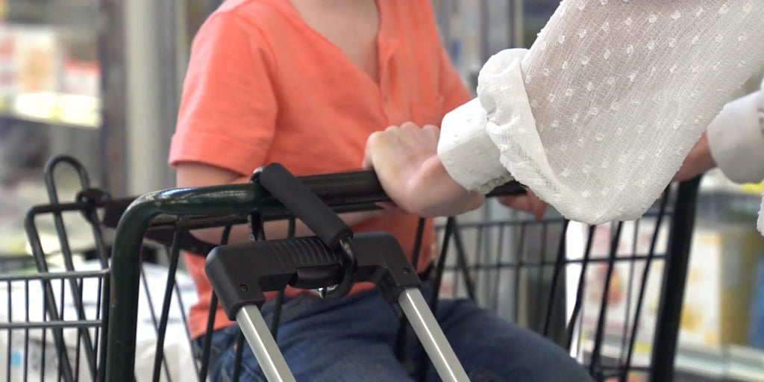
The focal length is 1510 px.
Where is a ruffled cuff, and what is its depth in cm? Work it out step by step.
Position in the image: (471, 150)
Opposite edges: (455, 108), (486, 192)
Size in the image = √((486 - 455)² + (192 - 108)²) = 90 px
True size ≈ 7.6 cm
Distance from the camera = focal length · true size / size in the image = 1510 · 7.6 / 90 = 127.5 cm
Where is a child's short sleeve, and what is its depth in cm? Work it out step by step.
Position in the image: (226, 97)
Opposite edges: (218, 166), (235, 14)
Size in the image = √((235 - 218)² + (166 - 14)²) = 153 px
True size ≈ 15.7 cm
Distance from the camera = focal length · true size / size in the image = 1510 · 15.7 / 153 = 154.9 cm
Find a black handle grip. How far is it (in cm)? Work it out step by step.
Position in the image: (304, 267)
Opposite edges: (208, 274), (408, 261)
Size in the image = √((408 - 208)² + (274 - 261)²) = 200 px
True size ≈ 16.4 cm
Distance from the camera = focal length · true size / size in the image = 1510 · 16.4 / 200 = 123.8 cm
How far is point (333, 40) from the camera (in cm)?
168.2
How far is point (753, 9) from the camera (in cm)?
120.9
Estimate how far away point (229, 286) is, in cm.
120.3
